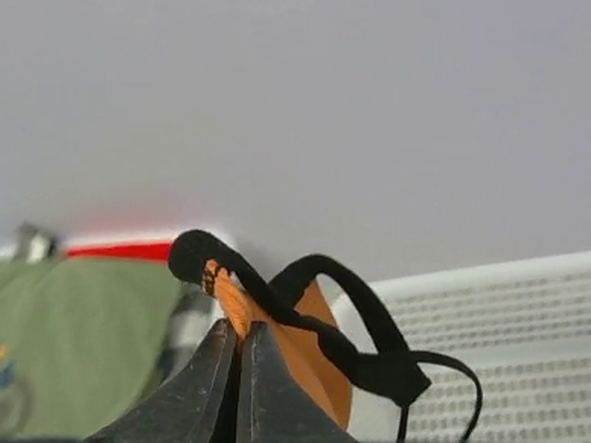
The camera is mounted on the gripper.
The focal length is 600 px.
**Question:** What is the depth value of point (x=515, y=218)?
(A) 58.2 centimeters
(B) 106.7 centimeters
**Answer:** (A)

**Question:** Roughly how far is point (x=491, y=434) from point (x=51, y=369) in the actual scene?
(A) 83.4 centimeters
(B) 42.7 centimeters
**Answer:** (B)

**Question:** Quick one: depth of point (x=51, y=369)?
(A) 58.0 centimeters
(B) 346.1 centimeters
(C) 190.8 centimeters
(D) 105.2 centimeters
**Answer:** (A)

